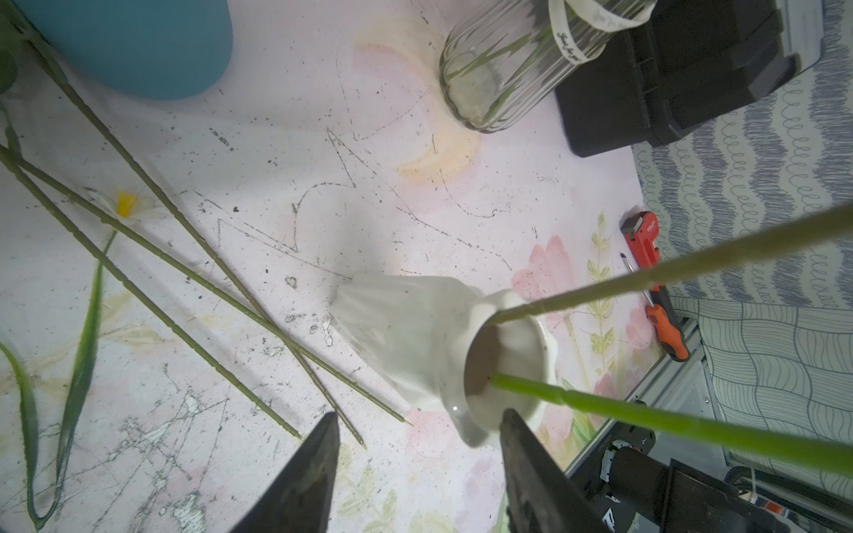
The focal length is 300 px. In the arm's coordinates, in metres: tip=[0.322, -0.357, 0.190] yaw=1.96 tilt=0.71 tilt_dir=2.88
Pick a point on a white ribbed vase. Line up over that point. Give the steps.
White ribbed vase: at (406, 341)
Where the gripper would land: (323, 340)
Error right in the image ≈ 0.006 m
Error up in the image ≈ 0.021 m
Image right, in the arm's axes = (cos(yaw), sin(yaw)) = (cos(1.96), sin(1.96)) = (-0.379, 0.925)
Image up, in the arm's axes = (-sin(yaw), cos(yaw)) = (-0.925, -0.379)
Move = error right * image right + error up * image up = 0.006 * (-0.379, 0.925) + 0.021 * (-0.925, -0.379) = (-0.022, -0.002) m
New position = tip + move = (0.322, -0.357) + (-0.022, -0.002) = (0.300, -0.359) m
Length of the move = sqrt((-0.022)^2 + (-0.002)^2) = 0.022 m
Already lined up (within 0.02 m)? 0.022 >= 0.02, so no
